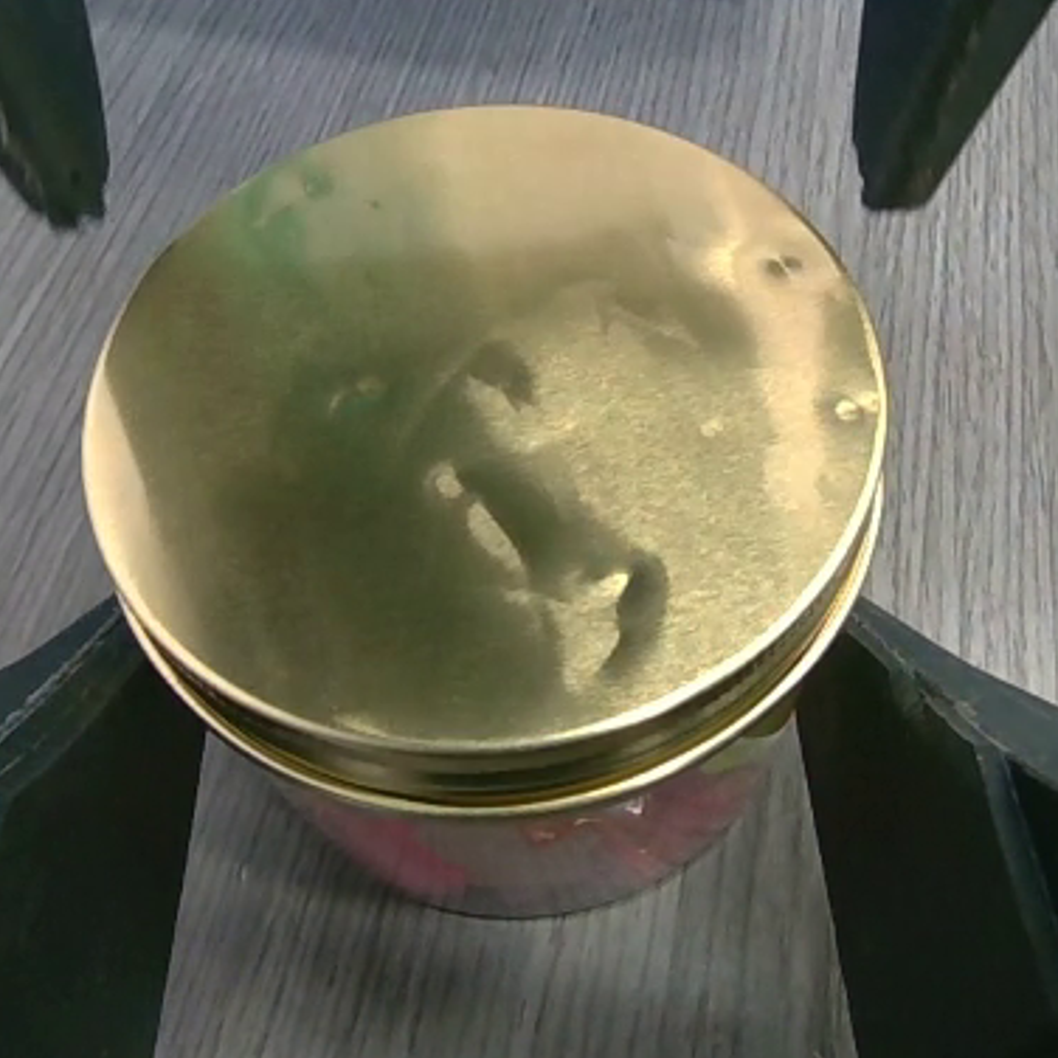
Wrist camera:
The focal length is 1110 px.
Check whether the width of the gold lid near column 485, row 423 is under 19 cm.
A. No
B. Yes
B
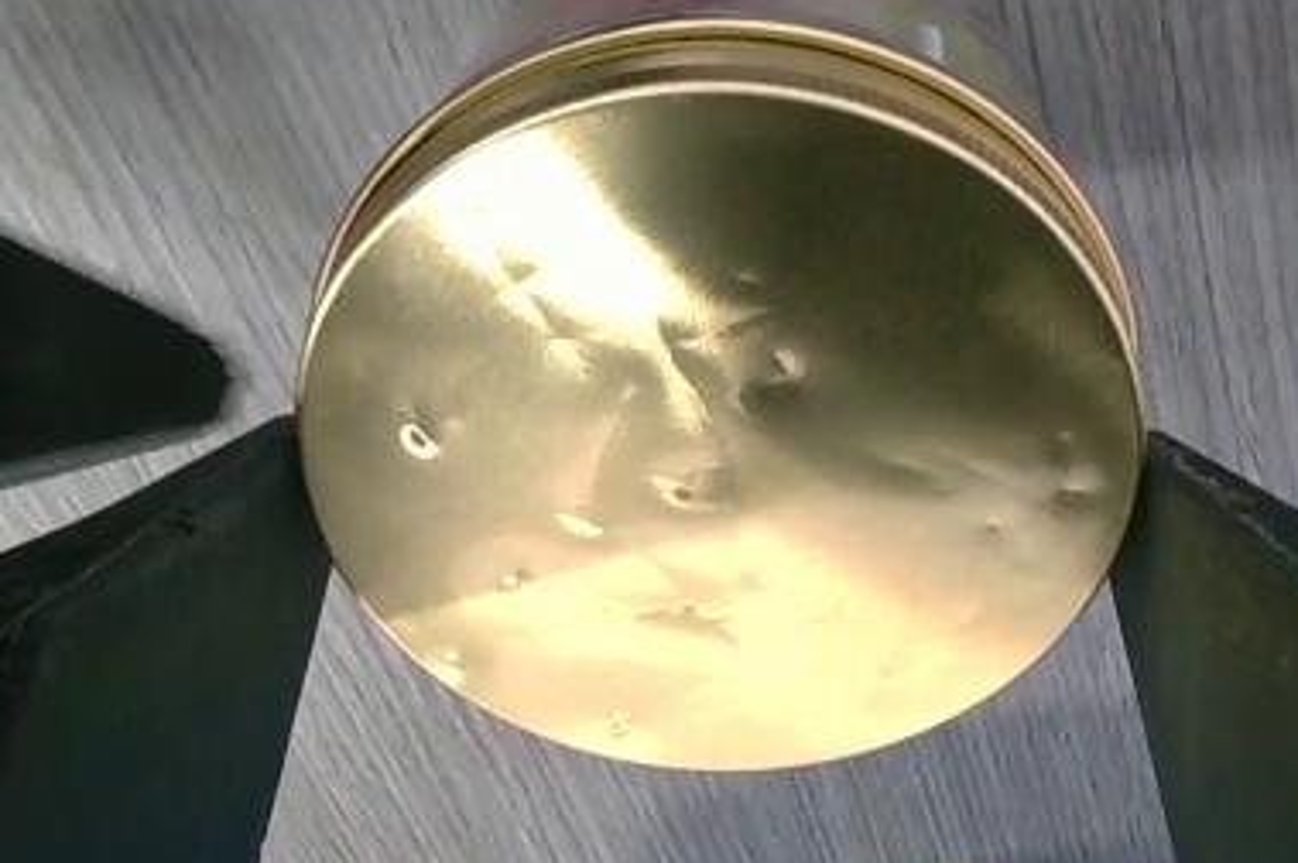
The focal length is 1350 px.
Check whether the width of the gold tin near column 720, row 398 is under 4 cm.
A. No
B. Yes
A
